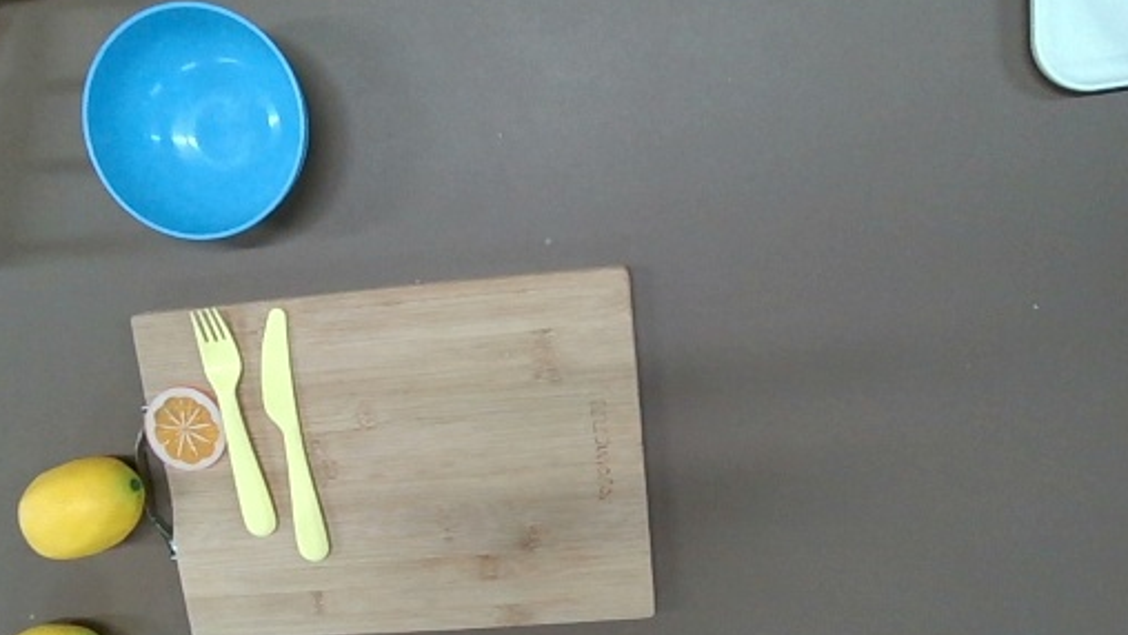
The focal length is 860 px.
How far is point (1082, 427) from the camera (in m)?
0.55
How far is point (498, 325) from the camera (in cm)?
55.6
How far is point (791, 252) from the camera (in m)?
0.54
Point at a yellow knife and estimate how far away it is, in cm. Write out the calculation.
Location: (276, 374)
Opposite edges: (266, 315), (312, 559)
Size in pixels = √((312 − 266)² + (559 − 315)²) = 248 px
Physical size ≈ 17.1 cm
Depth = focal length × physical size / size in pixels = 860 × 17.1 / 248 = 59.3 cm
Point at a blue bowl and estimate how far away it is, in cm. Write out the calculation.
Location: (192, 105)
Opposite edges: (194, 3), (194, 238)
Size in pixels = 238 − 3 = 235 px
Physical size ≈ 13.6 cm
Depth = focal length × physical size / size in pixels = 860 × 13.6 / 235 = 49.8 cm
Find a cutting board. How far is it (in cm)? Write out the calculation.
Location: (469, 407)
Opposite edges: (167, 478), (641, 441)
Size in pixels = √((641 − 167)² + (478 − 441)²) = 475 px
Physical size ≈ 32.5 cm
Depth = focal length × physical size / size in pixels = 860 × 32.5 / 475 = 58.8 cm
